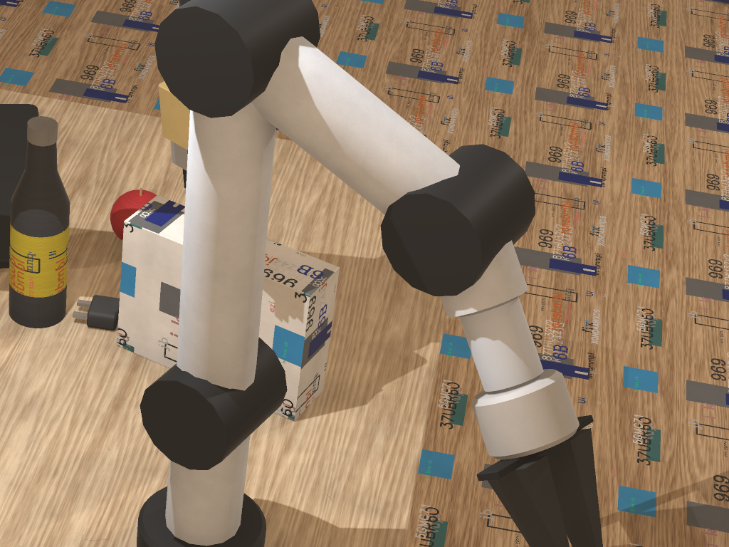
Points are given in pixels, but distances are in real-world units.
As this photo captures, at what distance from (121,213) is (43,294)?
17.5cm

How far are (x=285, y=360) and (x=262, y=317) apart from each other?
0.163 feet

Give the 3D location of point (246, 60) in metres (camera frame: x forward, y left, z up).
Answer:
(1.383, 0.087, 0.157)

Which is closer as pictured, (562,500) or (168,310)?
(562,500)

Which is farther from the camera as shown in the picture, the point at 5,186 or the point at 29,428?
the point at 5,186

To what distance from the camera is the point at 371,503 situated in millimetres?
1809

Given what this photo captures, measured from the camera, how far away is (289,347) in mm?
1854

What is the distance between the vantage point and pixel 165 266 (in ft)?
6.17

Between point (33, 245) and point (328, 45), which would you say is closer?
point (33, 245)

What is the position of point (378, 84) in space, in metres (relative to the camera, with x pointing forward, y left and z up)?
(3.775, -0.028, 0.380)

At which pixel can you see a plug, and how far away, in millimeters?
(100,312), 1977 millimeters

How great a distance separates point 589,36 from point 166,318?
2330mm

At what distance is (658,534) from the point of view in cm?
274.5

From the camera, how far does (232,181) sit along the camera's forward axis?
1471 mm

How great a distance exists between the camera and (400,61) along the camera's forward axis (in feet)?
12.69

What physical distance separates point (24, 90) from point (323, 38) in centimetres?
66.5

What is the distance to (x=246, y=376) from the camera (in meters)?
1.59

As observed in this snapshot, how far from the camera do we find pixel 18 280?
1947 millimetres
